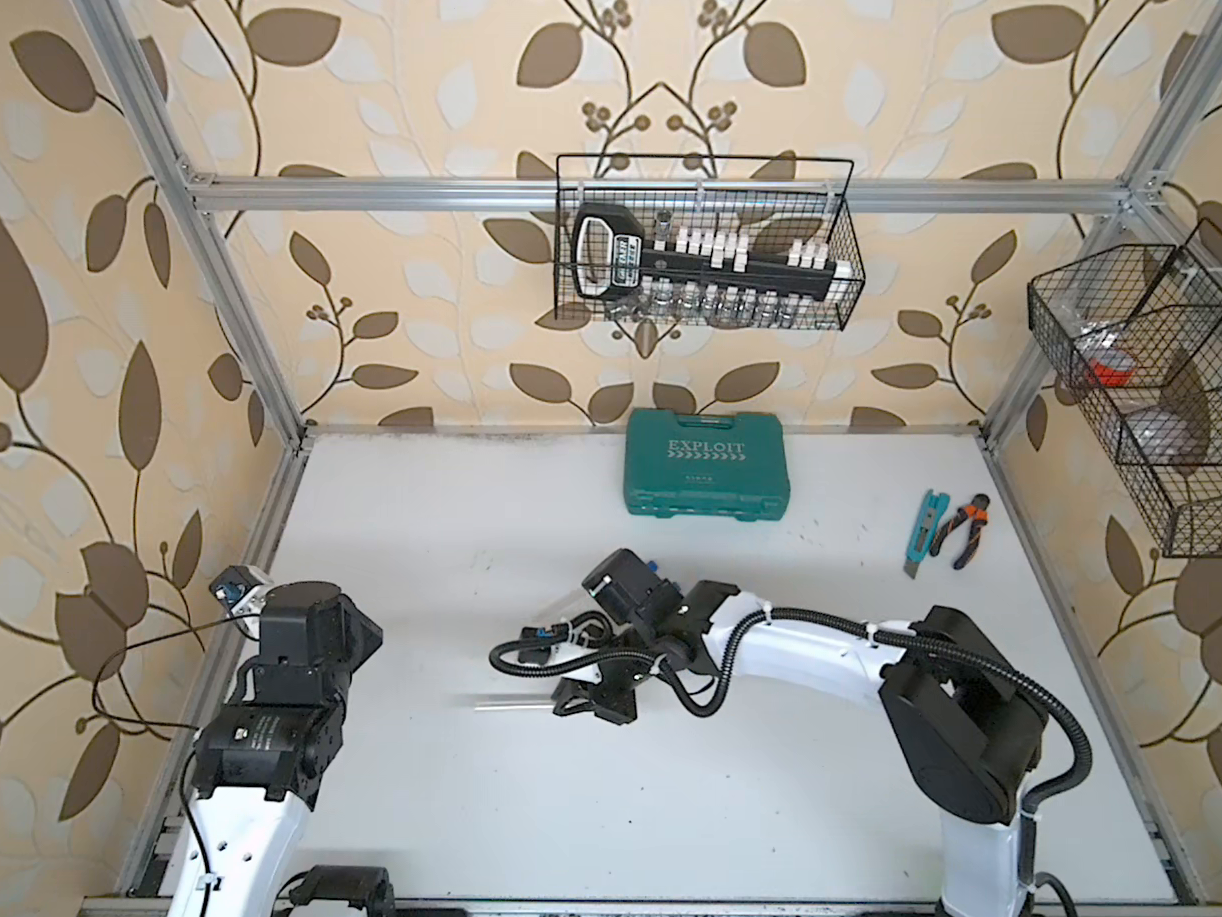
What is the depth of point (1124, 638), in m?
0.978
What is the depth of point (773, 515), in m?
1.083
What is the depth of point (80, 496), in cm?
78.5
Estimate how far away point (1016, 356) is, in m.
1.151
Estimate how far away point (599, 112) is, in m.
0.873
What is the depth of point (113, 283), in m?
0.829
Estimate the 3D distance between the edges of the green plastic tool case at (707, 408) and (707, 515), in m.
0.212
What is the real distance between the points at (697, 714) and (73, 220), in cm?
80.8
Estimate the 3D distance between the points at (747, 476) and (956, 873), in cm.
61.4
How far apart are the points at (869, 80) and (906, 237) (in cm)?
21.7
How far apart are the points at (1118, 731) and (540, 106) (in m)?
1.066
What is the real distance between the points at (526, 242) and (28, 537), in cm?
65.3
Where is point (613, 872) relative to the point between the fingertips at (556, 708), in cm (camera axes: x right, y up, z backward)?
6.5, -16.7, 4.8
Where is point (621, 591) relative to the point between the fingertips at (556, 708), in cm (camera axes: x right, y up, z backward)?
7.1, 15.1, 13.0
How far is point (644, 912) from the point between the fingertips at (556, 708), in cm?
23.2
